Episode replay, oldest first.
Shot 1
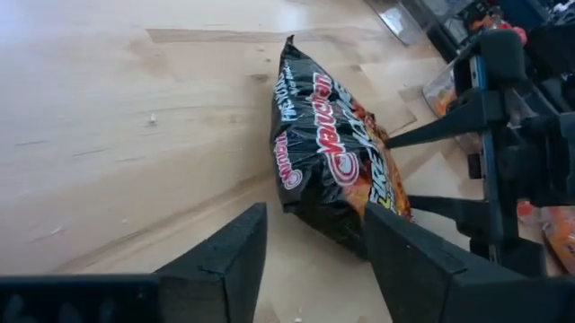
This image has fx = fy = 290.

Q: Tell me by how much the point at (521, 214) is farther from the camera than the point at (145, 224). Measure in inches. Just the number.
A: 9.1
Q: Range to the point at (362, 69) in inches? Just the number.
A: 12.8
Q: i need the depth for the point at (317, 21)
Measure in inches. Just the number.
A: 12.5
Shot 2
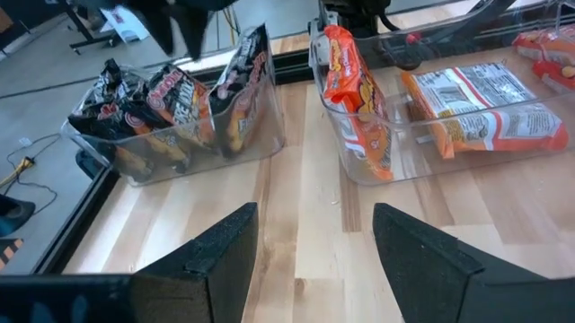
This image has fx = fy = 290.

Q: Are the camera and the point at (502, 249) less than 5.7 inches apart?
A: No.
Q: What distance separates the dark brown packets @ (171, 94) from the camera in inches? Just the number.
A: 14.7
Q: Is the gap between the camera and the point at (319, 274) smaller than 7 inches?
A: No.
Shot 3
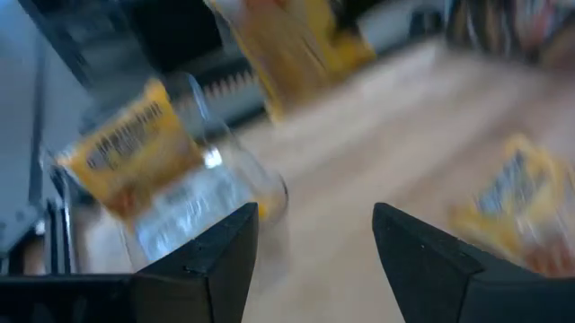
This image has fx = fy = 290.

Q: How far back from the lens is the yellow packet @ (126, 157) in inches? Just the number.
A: 12.3
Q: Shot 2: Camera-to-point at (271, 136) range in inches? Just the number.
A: 15.0
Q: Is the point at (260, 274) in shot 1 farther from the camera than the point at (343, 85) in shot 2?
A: No.
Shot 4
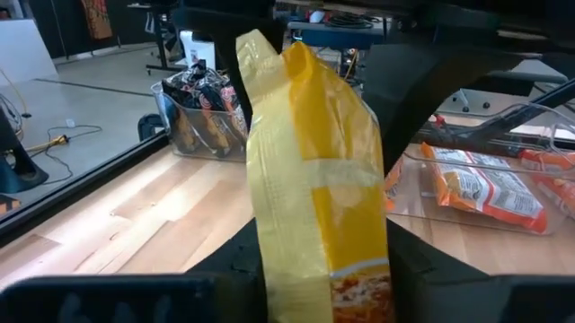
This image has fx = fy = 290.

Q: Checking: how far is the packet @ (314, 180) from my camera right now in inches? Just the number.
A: 2.6
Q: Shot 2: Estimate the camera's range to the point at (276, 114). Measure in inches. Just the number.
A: 15.1
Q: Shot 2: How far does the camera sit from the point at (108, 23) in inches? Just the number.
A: 137.6
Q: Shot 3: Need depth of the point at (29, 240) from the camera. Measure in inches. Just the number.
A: 13.2
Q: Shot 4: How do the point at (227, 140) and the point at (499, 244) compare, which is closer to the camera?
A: point at (499, 244)
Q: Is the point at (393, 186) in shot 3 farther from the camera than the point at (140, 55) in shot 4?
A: No.
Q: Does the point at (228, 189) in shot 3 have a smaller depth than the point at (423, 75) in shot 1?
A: Yes.
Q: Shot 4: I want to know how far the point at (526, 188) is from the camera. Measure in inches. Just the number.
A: 13.3
